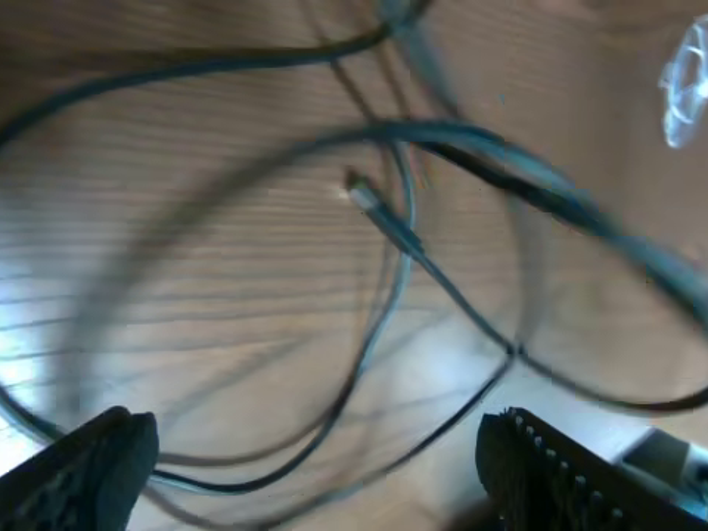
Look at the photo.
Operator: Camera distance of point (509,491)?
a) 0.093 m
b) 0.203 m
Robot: a
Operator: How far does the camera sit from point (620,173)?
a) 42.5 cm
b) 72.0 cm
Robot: a
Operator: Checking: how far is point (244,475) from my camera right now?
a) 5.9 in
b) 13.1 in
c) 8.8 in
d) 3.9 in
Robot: c
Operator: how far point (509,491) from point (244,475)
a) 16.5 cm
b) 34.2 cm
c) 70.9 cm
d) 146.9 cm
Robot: a
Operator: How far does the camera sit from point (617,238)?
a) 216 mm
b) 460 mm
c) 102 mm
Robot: b
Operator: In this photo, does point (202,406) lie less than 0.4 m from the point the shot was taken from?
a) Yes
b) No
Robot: a
